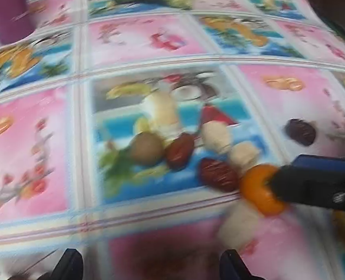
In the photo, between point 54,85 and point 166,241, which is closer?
point 166,241

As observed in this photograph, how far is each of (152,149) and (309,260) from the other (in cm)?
12.0

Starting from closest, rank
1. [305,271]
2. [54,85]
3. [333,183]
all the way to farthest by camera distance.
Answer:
1. [333,183]
2. [305,271]
3. [54,85]

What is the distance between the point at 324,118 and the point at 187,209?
6.55 inches

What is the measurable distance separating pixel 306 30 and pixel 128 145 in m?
0.387

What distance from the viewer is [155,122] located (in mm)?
186

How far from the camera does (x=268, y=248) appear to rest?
0.129 meters

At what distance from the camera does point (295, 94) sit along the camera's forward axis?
0.744 feet

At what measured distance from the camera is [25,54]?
0.856 feet

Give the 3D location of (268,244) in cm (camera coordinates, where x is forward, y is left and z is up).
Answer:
(13.1, -5.8, -5.9)

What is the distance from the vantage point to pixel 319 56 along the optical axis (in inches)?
11.80

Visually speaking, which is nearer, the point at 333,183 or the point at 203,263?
the point at 333,183

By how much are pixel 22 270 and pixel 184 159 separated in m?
0.119

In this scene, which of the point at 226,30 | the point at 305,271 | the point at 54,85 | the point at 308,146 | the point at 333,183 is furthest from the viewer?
the point at 226,30

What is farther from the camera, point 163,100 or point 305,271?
point 163,100

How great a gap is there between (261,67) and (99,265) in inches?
9.36

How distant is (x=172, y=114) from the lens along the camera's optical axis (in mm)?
192

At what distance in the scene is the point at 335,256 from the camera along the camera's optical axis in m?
0.126

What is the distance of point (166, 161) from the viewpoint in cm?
15.3

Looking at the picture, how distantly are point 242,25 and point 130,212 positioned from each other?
1.009 feet

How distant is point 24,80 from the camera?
0.729 ft

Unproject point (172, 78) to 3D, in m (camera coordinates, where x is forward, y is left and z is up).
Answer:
(0.223, 0.000, 0.057)

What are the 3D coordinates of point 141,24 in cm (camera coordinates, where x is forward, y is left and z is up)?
(30.3, 3.7, 15.4)
